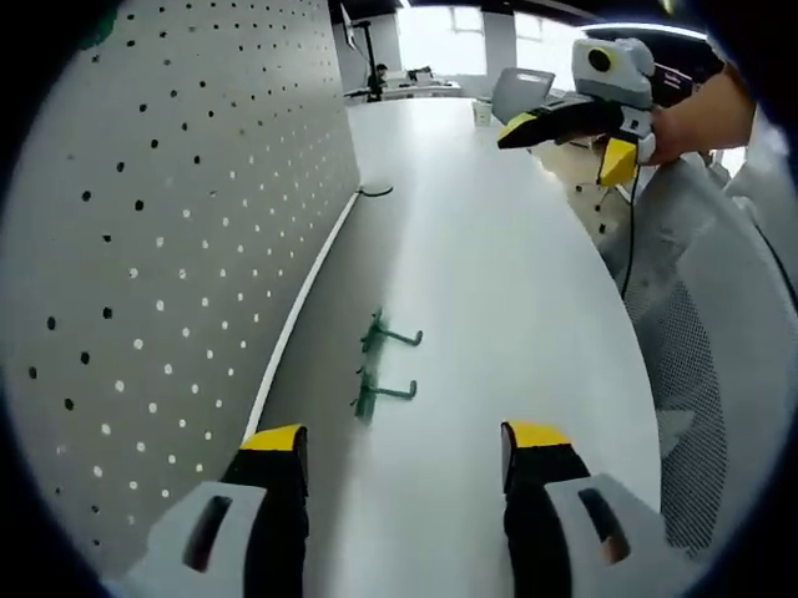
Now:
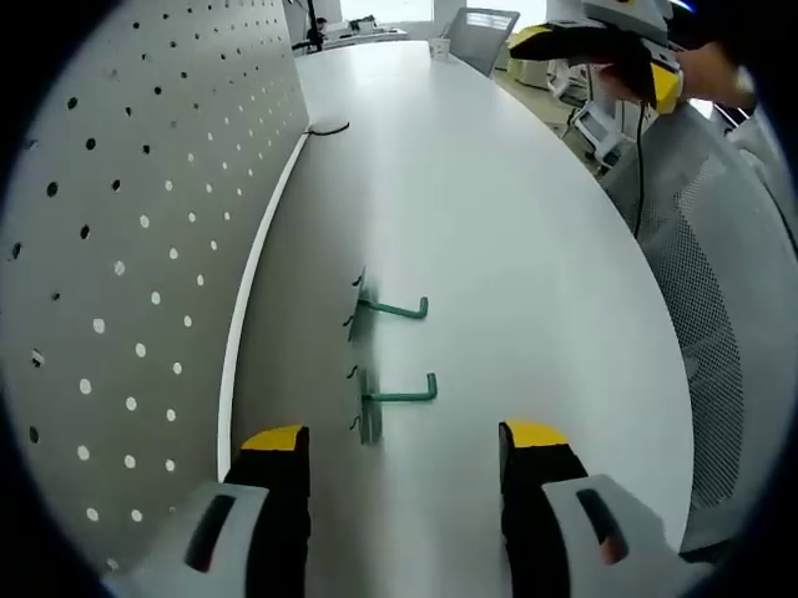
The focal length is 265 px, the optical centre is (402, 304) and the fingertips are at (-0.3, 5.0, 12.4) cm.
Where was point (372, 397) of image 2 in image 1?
[370, 388]
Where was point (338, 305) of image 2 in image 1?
[359, 328]
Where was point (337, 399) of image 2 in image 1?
[344, 387]
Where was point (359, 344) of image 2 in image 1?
[369, 356]
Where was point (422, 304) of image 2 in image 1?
[417, 335]
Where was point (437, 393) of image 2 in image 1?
[415, 393]
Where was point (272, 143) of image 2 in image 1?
[322, 196]
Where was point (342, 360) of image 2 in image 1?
[355, 363]
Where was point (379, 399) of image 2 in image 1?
[375, 391]
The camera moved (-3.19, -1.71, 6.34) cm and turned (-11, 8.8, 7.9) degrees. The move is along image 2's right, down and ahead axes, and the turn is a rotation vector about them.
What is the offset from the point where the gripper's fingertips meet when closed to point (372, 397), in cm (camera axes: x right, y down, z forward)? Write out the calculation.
Match in image 1: (370, 388)
Lens distortion: small
Corrected for the turn = (370, 388) rotated by (11, -8.8, -7.9) degrees = (338, 342)
Disparity in y = 342 − 397 = -55 px
Pixels from centre = 342 − 304 = 38 px
Depth = (focal length × move down − pixels from centre × move ahead) ÷ disparity = (265 × (-1.71) − 38 × 6.34) ÷ (-55) = (-453.15 − 240.92) ÷ (-55) = -694.07 ÷ (-55) = 12.6 cm
Right of the camera ≈ -1.5 cm
Down from the camera ≈ 4.7 cm
Offset = (right, down, depth) − fingertips = (-1.5, 4.7, 12.6) − (-0.3, 5.0, 12.4) = (-1.2, -0.3, 0.2) cm
Between the fingers? yes
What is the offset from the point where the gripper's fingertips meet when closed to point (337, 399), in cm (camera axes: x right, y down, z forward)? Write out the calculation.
Match in image 1: (344, 387)
Lens distortion: small
Corrected for the turn = (344, 387) rotated by (11, -8.8, -7.9) degrees = (312, 346)
Disparity in y = 346 − 399 = -53 px
Pixels from centre = 346 − 304 = 42 px
Depth = (focal length × move down − pixels from centre × move ahead) ÷ disparity = (265 × (-1.71) − 42 × 6.34) ÷ (-53) = (-453.15 − 266.28) ÷ (-53) = -719.43 ÷ (-53) = 13.6 cm
Right of the camera ≈ -3.6 cm
Down from the camera ≈ 5.2 cm
Offset = (right, down, depth) − fingertips = (-3.6, 5.2, 13.6) − (-0.3, 5.0, 12.4) = (-3.3, 0.2, 1.2) cm
Between the fingers? maybe
